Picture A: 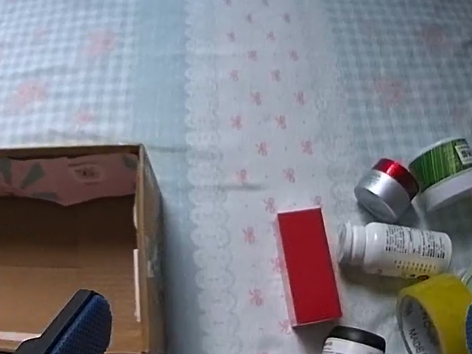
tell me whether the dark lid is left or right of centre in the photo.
right
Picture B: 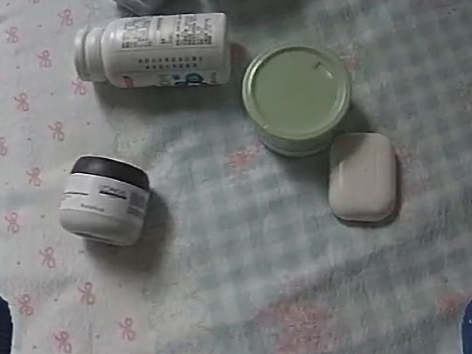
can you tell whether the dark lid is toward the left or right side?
left
